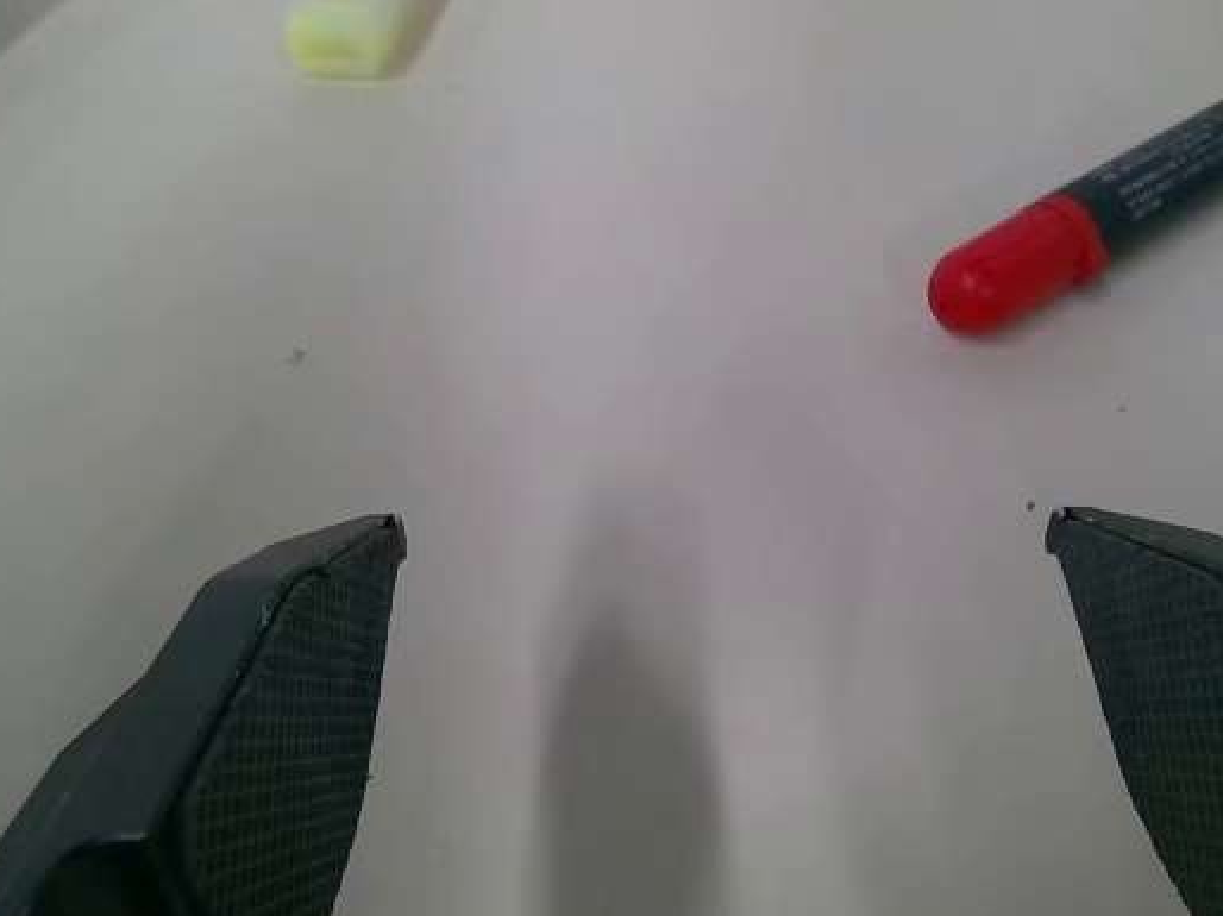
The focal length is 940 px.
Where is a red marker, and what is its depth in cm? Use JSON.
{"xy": [1060, 243], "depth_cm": 16.2}
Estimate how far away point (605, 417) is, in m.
0.157
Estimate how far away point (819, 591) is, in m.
0.138
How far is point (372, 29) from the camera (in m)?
0.225
